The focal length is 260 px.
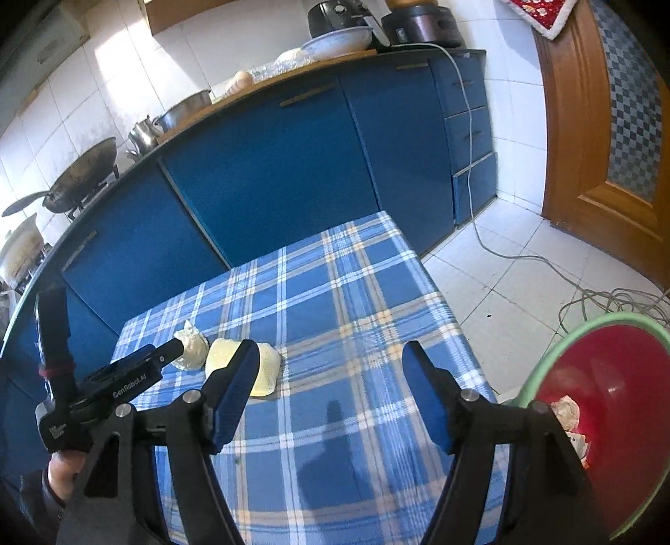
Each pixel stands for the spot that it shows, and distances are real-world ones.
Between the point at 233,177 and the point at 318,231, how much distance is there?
0.906ft

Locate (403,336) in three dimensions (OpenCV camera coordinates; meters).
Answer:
(0.061, 0.050, 0.209)

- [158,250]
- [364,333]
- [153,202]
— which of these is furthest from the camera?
[158,250]

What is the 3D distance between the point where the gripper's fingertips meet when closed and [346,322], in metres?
0.11

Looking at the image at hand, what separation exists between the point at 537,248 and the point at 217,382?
3.930 feet

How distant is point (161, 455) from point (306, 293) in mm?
264

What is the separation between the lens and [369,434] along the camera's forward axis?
0.525 ft

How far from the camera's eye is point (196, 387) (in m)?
0.24

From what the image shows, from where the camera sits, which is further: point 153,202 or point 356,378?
point 153,202

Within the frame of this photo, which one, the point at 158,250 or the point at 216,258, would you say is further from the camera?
the point at 216,258

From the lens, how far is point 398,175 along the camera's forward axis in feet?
2.45

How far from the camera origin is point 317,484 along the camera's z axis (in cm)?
14.2

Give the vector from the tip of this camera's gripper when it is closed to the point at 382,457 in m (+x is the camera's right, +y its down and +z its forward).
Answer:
(0.034, 0.088, 0.015)

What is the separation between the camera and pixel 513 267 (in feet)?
2.73

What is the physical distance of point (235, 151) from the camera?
0.49 meters

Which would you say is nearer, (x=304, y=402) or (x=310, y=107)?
(x=304, y=402)

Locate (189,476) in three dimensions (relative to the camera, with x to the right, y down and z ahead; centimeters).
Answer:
(-3.5, 4.8, 4.1)

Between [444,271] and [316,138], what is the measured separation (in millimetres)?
688

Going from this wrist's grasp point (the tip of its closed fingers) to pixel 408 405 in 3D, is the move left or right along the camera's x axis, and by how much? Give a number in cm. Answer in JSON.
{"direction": "right", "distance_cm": 5.4}

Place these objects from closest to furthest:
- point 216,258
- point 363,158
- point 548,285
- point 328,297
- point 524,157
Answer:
1. point 328,297
2. point 216,258
3. point 363,158
4. point 548,285
5. point 524,157

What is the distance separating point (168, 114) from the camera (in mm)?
533

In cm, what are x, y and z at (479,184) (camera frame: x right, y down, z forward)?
(67.7, -42.6, 99.0)

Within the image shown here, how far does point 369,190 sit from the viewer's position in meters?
0.72

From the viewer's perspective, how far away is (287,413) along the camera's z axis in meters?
0.19

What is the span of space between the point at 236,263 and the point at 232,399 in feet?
1.91

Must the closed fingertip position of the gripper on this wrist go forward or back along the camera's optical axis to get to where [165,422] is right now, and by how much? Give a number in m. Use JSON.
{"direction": "back", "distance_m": 0.068}

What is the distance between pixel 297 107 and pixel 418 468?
0.65 meters
